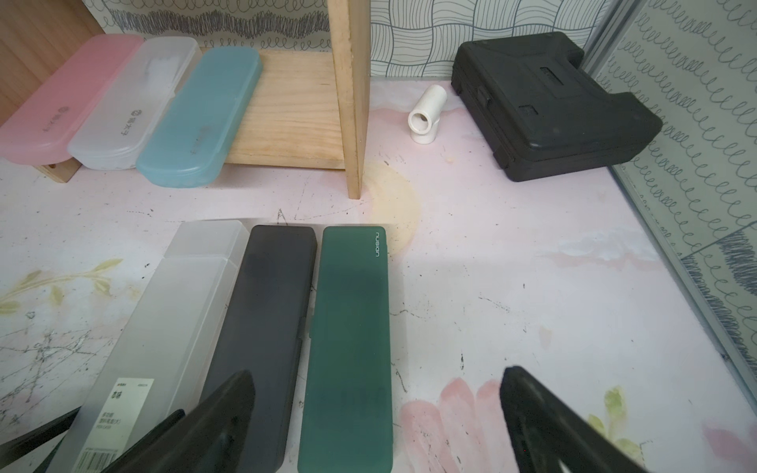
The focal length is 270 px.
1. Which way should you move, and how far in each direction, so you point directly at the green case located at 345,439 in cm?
Left: 2.2 cm, down: 12.7 cm.
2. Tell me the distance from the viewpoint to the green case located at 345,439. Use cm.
19.5 cm.
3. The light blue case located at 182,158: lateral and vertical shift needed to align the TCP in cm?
Left: 18.8 cm, up: 3.3 cm.
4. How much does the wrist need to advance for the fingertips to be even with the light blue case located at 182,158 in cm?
19.5 cm.
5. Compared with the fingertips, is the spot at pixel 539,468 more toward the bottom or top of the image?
Bottom.
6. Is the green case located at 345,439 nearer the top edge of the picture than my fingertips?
No.
